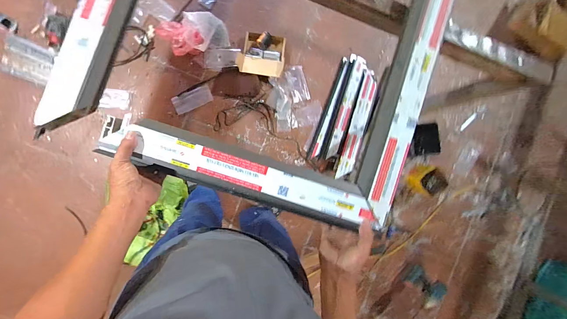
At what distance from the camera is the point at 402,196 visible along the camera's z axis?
1404 millimetres

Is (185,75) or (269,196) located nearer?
(269,196)

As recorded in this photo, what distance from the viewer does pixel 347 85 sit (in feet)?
4.280

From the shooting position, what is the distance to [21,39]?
1.235 metres

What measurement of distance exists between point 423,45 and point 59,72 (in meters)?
0.642

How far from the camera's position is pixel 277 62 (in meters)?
1.282

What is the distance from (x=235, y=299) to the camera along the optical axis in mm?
292

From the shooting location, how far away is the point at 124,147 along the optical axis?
445mm

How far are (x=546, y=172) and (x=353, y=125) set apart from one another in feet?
3.332

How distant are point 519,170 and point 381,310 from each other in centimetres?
103.2

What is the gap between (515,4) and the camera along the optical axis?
1.427m

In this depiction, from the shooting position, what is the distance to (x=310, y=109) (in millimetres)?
1358

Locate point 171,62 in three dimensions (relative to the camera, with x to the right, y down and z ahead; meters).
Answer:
(-0.543, -0.473, 1.300)

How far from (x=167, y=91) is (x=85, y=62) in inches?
35.00

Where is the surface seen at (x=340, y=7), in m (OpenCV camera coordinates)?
(0.121, -0.324, 0.570)

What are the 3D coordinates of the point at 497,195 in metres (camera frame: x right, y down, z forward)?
(1.166, 0.194, 1.451)

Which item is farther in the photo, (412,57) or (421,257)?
(421,257)

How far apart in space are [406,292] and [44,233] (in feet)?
5.891

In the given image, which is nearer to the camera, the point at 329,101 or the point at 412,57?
the point at 412,57

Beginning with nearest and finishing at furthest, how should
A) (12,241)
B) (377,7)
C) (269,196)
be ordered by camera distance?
(269,196)
(377,7)
(12,241)

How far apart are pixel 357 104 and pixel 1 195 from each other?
1749 millimetres

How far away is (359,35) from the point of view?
4.414ft

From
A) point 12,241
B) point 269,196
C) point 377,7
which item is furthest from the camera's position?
point 12,241
